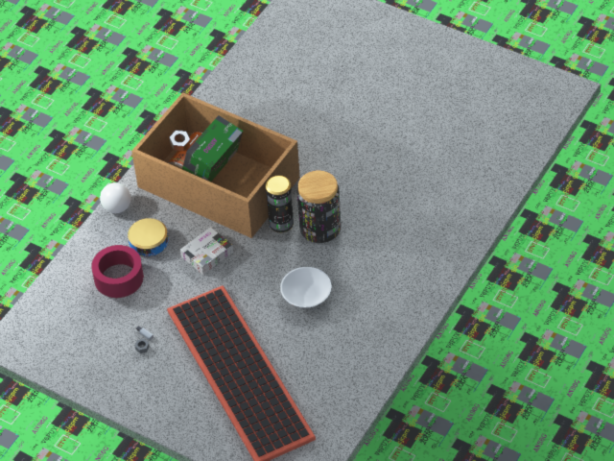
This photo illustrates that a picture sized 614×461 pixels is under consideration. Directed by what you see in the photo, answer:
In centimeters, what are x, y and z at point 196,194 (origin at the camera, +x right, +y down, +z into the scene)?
(-23.9, -7.8, 417.8)

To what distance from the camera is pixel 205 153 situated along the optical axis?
415.4cm

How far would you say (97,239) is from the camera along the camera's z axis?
13.770 ft

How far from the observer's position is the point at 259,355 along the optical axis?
3959mm

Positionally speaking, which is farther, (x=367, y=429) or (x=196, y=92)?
(x=196, y=92)

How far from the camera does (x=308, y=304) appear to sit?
13.291 ft

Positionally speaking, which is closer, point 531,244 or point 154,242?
point 154,242

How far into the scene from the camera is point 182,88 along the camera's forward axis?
5.449 metres

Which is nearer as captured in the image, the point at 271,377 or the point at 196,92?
the point at 271,377

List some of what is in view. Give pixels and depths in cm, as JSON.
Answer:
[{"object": "box", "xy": [206, 251], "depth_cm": 412.9}, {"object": "can", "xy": [148, 237], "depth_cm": 414.9}]

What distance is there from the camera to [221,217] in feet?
13.741

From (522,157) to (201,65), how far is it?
1.468 meters

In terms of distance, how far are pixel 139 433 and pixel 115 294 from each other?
1.152 ft

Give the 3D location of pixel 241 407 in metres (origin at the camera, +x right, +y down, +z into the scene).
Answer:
(-0.132, 0.355, 3.879)

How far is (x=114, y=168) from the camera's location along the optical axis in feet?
17.283

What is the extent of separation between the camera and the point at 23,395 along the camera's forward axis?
480.0 centimetres

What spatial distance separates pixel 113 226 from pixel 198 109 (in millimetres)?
325

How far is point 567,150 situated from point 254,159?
4.052 feet
